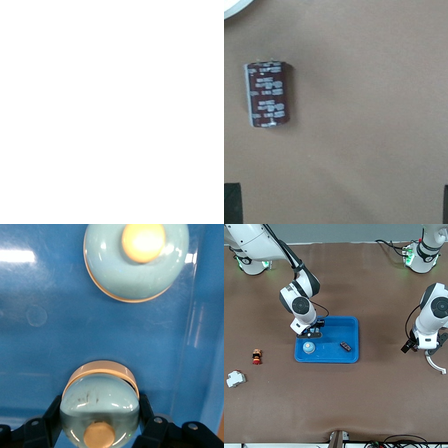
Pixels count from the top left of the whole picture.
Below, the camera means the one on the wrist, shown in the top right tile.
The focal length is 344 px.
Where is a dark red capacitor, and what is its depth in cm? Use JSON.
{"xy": [268, 93], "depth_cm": 24.5}
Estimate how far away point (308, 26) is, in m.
0.266
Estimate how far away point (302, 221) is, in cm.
28.3
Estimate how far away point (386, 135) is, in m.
0.275
